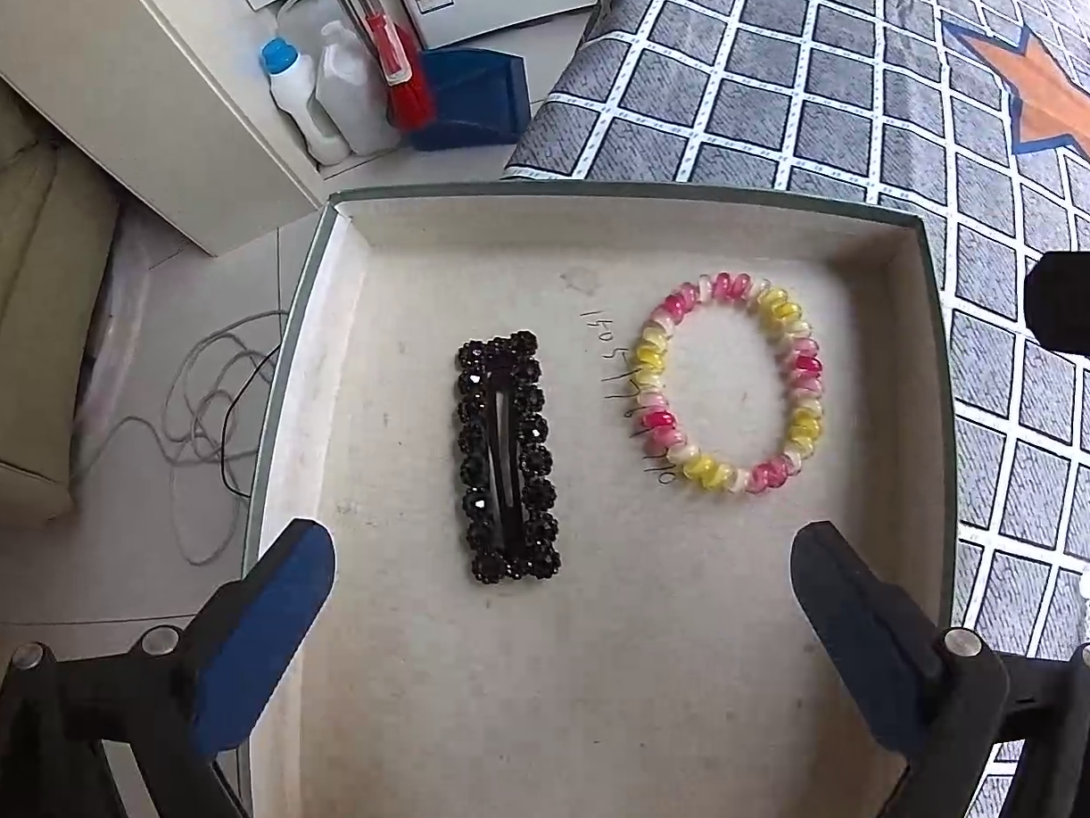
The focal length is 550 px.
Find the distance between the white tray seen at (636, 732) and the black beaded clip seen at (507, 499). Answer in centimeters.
8.9 cm
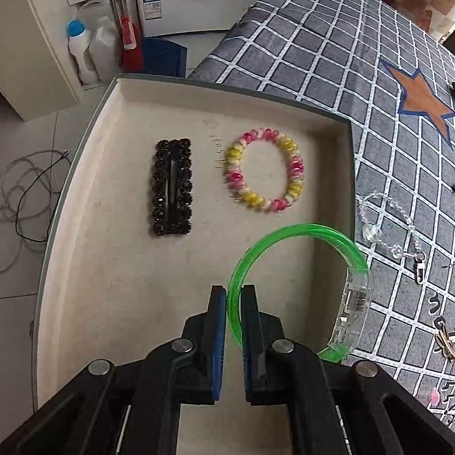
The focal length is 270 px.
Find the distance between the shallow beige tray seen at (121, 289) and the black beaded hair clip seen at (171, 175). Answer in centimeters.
9.5 cm
